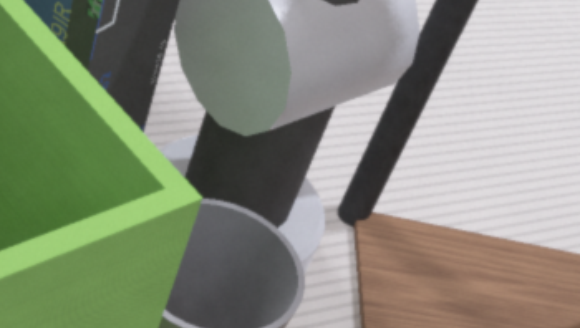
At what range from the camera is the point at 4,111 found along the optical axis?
1.314 ft

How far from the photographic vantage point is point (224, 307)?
0.528 m

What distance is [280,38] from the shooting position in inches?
19.10

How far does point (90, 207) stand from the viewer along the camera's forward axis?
1.238ft
